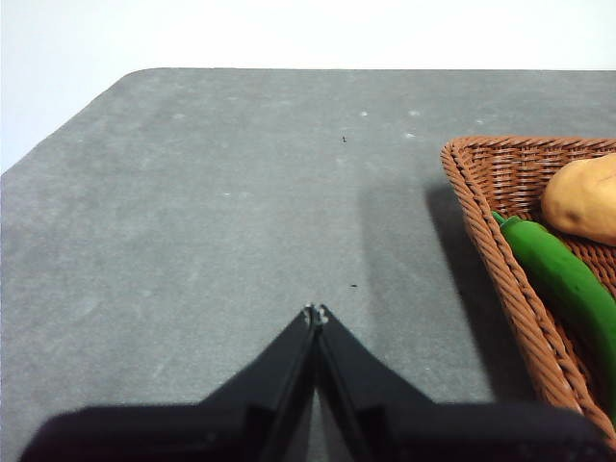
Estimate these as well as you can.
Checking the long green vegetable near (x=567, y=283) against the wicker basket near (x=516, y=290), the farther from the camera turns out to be the long green vegetable.
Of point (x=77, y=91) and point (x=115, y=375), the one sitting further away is point (x=77, y=91).
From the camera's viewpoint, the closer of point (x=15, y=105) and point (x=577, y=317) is point (x=577, y=317).
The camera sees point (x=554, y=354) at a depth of 18.3 centimetres.
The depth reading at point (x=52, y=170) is 43.9 centimetres.
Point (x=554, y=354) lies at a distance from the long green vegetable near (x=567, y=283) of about 8.4 centimetres.
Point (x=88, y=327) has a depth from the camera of 27.3 centimetres.
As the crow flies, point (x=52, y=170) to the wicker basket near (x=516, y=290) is 43.4 centimetres.
